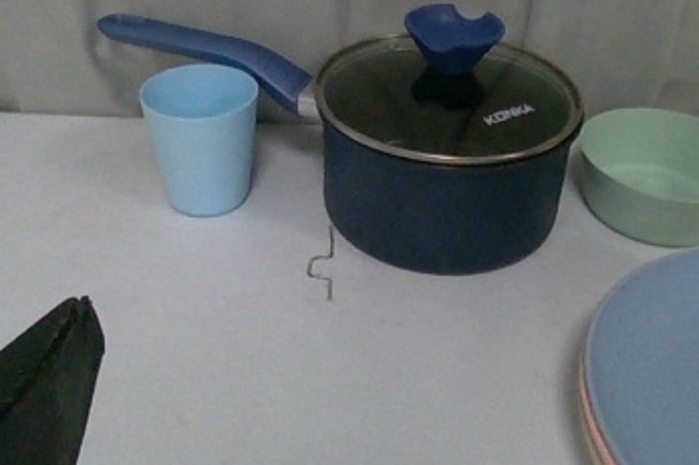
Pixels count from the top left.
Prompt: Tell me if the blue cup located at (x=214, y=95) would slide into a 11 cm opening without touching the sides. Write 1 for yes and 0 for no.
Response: 1

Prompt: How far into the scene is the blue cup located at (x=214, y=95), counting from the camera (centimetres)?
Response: 56.1 cm

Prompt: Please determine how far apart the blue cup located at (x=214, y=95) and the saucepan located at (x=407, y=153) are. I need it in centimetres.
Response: 16.6 cm

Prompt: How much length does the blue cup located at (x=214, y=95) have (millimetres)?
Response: 104 mm

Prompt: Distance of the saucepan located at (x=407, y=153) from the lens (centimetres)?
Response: 45.8 cm

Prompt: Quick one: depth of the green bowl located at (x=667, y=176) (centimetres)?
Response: 60.0 cm

